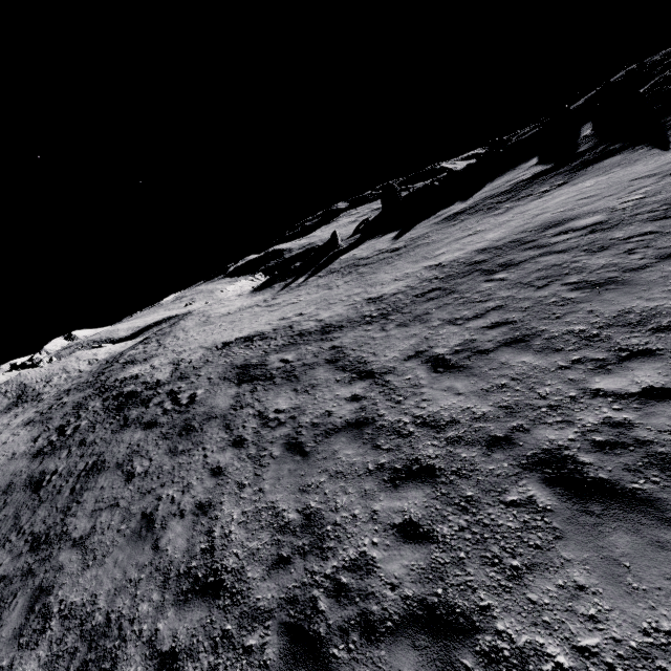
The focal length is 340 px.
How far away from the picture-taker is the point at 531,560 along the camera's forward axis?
12.8ft

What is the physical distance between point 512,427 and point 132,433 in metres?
13.9

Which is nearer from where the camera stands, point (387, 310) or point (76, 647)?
point (76, 647)

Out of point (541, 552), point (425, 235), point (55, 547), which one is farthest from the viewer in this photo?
point (425, 235)

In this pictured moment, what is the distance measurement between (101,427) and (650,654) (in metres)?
18.8

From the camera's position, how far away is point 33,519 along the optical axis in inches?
428

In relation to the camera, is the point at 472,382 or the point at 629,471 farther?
the point at 472,382

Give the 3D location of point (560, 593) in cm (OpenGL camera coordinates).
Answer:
(235, -271, -351)

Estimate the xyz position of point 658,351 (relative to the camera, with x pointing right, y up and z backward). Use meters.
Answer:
(5.32, -0.27, -5.52)

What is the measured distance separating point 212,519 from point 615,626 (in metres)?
6.85

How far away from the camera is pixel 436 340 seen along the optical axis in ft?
31.6

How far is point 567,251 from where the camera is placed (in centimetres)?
1068

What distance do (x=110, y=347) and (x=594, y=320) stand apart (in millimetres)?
54360

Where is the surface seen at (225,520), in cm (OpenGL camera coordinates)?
(-231, -390, -707)

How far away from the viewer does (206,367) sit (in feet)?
57.9

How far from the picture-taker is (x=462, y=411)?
6488mm

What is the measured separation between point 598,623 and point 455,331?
700 centimetres

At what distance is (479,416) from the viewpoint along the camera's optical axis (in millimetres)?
6160

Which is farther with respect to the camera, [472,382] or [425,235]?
[425,235]

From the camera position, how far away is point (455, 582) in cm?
408

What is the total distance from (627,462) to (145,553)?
29.6 ft

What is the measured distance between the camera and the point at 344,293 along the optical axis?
2080cm

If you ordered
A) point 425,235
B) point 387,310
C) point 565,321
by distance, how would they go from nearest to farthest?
1. point 565,321
2. point 387,310
3. point 425,235
